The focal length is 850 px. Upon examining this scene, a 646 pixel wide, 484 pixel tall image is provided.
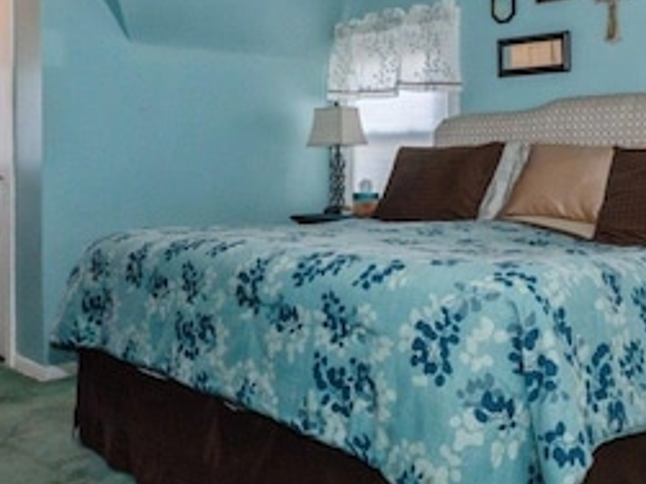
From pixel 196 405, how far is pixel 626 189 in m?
1.60

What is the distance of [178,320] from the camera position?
2492 millimetres

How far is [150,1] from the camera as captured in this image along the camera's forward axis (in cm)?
433

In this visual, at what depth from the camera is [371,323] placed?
1.85 m

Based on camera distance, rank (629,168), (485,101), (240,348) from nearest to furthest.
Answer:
(240,348) → (629,168) → (485,101)

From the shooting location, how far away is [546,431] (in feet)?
5.38

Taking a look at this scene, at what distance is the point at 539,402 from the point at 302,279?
0.68 m

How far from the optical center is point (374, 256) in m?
2.06

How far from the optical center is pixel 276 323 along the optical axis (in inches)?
84.0

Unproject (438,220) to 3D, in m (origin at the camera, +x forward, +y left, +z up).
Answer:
(3.64, -0.50, 0.09)

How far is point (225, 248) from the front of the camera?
2443 millimetres

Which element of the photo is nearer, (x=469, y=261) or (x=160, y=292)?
(x=469, y=261)

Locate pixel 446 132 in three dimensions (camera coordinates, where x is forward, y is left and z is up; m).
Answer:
(4.50, -0.66, 0.58)

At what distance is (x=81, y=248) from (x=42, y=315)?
368mm

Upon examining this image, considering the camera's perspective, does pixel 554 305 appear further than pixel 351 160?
No

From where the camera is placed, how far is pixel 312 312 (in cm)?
202

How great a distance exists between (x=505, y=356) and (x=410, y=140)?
330cm

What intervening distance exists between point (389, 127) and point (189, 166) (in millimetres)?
1196

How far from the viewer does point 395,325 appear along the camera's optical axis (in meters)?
1.80

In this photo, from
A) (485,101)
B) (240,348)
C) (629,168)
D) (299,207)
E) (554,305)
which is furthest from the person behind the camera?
(299,207)

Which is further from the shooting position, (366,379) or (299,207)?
(299,207)

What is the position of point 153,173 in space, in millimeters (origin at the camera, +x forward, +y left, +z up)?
(4536, 884, 360)

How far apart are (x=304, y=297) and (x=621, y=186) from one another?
143cm
